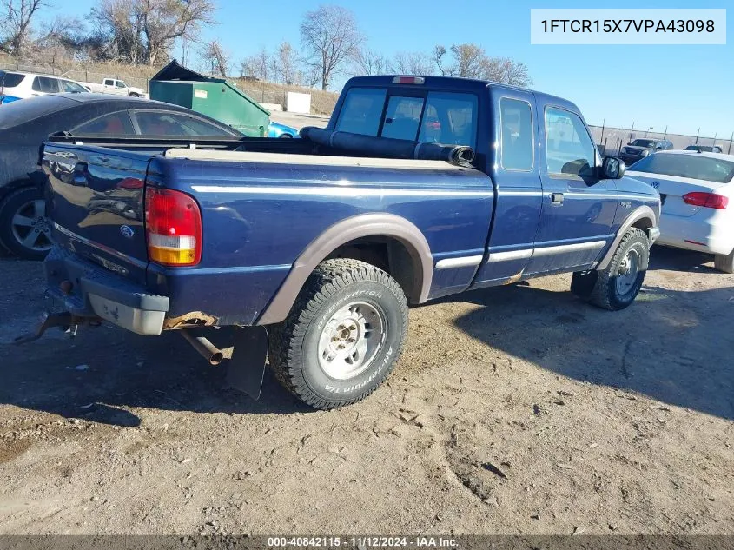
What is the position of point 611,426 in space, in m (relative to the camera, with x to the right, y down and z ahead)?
(1.56, 0.96, 3.80)

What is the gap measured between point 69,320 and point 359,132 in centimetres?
283

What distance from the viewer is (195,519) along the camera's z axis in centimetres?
263

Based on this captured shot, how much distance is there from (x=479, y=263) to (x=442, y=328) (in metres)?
1.11

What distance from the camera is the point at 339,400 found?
363 centimetres

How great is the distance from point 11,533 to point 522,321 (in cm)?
435

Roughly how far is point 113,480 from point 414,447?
156 centimetres

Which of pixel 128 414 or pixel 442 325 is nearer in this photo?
pixel 128 414

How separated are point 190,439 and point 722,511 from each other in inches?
110

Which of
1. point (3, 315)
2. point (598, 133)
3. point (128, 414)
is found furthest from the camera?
point (598, 133)

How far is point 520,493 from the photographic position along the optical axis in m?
3.01

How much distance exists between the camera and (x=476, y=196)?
4039mm

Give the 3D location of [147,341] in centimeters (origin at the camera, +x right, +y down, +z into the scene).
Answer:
(-161, 49, 438)

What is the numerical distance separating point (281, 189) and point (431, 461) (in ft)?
5.42

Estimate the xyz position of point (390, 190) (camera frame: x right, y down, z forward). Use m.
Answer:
(0.14, -0.50, 3.52)

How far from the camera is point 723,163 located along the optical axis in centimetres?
852

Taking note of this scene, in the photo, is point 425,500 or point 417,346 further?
point 417,346

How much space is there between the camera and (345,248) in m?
3.91

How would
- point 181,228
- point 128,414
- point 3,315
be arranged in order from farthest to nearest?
point 3,315 → point 128,414 → point 181,228

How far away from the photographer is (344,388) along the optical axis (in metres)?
3.63

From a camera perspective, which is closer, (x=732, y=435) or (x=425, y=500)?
(x=425, y=500)

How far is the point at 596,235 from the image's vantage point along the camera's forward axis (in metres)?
5.38

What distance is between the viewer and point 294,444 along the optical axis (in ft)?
10.8
